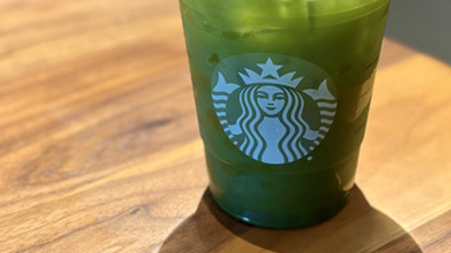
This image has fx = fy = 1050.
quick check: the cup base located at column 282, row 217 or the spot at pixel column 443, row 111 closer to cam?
cup base located at column 282, row 217
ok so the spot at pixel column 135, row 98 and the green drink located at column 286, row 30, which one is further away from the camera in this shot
spot at pixel column 135, row 98
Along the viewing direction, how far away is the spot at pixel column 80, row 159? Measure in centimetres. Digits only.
47.5
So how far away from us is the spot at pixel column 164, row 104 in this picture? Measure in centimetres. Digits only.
51.2
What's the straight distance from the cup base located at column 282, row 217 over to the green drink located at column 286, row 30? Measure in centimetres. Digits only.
8.7
